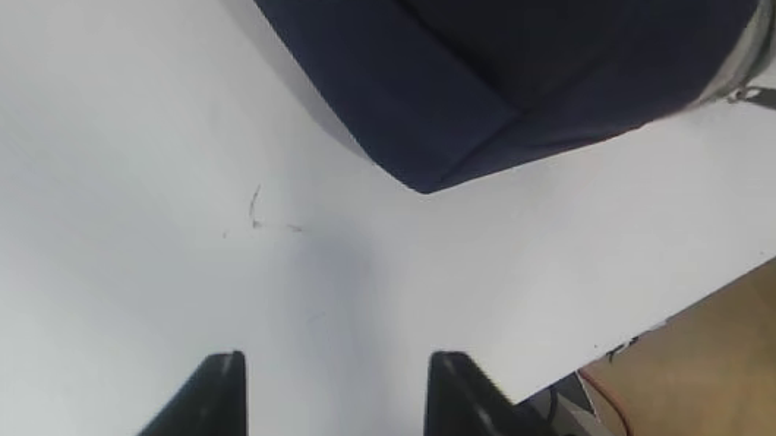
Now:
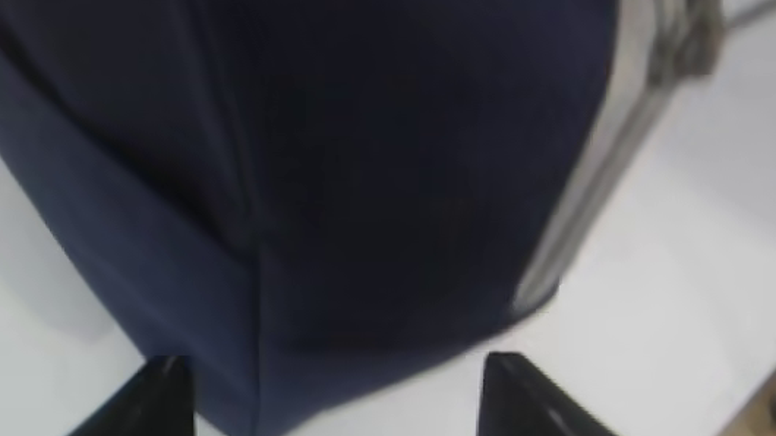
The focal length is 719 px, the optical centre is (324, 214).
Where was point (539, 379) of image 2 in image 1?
on the gripper
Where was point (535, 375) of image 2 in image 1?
on the gripper
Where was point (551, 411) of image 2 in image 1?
on the gripper
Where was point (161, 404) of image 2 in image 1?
on the gripper
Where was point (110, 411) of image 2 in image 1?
on the gripper
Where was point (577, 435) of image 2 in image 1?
on the gripper
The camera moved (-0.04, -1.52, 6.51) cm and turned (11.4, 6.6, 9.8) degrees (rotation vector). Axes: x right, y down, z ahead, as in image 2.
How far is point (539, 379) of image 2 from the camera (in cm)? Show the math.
Match in image 1: it moves with the camera, so can't triangulate
Depth ≈ 10.5 cm
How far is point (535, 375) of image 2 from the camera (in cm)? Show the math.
Match in image 1: it moves with the camera, so can't triangulate
Depth ≈ 10.7 cm
